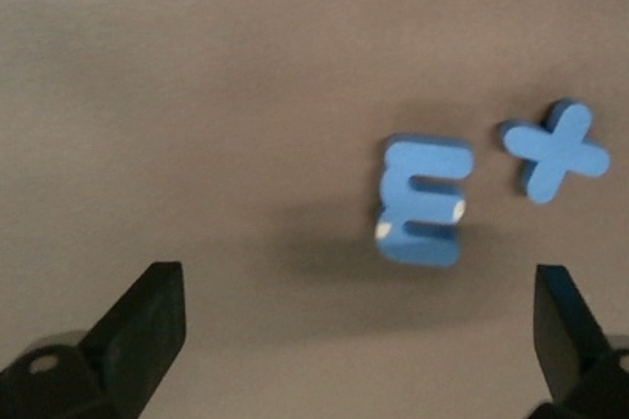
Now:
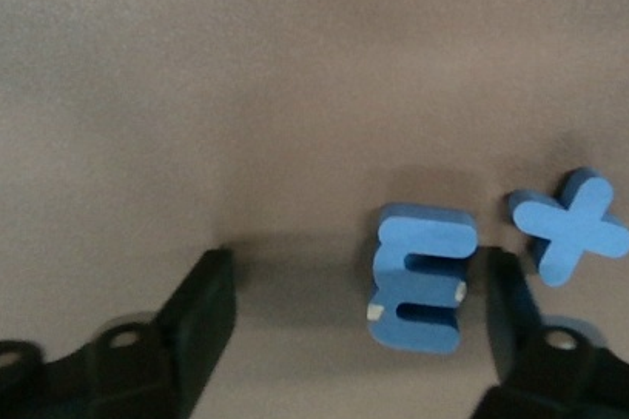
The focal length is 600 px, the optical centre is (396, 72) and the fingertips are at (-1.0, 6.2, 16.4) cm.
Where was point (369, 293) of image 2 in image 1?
[378, 213]
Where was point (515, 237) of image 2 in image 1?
[507, 160]
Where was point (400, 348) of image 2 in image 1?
[405, 262]
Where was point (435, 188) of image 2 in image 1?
[435, 119]
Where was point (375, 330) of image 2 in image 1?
[383, 245]
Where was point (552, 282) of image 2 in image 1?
[539, 200]
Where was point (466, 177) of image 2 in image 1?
[462, 109]
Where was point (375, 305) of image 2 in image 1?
[383, 223]
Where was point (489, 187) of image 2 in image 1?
[483, 116]
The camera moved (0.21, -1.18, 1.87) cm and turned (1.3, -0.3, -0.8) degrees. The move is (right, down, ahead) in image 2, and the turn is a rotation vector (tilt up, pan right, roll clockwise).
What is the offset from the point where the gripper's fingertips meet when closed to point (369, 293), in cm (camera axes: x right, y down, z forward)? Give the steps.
Same point in image 1: (378, 213)
Lens distortion: small
Without the rotation = (378, 213) rotated by (-1.3, 0.3, 0.8) degrees = (379, 227)
Shift in y = 227 - 293 = -66 px
Pixels from centre = 227 - 72 = 155 px
Depth = (focal length * move down - pixels from centre * move ahead) / shift = (600 * (-1.18) - 155 * 1.87) / (-66) = (-708 - 289.85) / (-66) = -997.85 / (-66) = 15.1 cm
Right of the camera = (x - centre x) * depth / focal length = (369 - 396) * 15.1 / 600 = -0.7 cm
Down from the camera = (y - centre y) * depth / focal length = (293 - 72) * 15.1 / 600 = 5.6 cm
Offset = (right, down, depth) - fingertips = (-0.7, 5.6, 15.1) - (-1.0, 6.2, 16.4) = (0.3, -0.6, -1.3) cm
Between the fingers? yes
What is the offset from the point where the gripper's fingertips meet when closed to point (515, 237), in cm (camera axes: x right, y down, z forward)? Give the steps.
Same point in image 1: (507, 160)
Lens distortion: small
Without the rotation = (507, 160) rotated by (-1.3, 0.3, 0.8) degrees = (509, 176)
Shift in y = 176 - 237 = -61 px
Pixels from centre = 176 - 72 = 104 px
Depth = (focal length * move down - pixels from centre * move ahead) / shift = (600 * (-1.18) - 104 * 1.87) / (-61) = (-708 - 194.48) / (-61) = -902.48 / (-61) = 14.8 cm
Right of the camera = (x - centre x) * depth / focal length = (515 - 396) * 14.8 / 600 = 2.9 cm
Down from the camera = (y - centre y) * depth / focal length = (237 - 72) * 14.8 / 600 = 4.1 cm
Offset = (right, down, depth) - fingertips = (2.9, 4.1, 14.8) - (-1.0, 6.2, 16.4) = (3.9, -2.1, -1.6) cm
Between the fingers? no
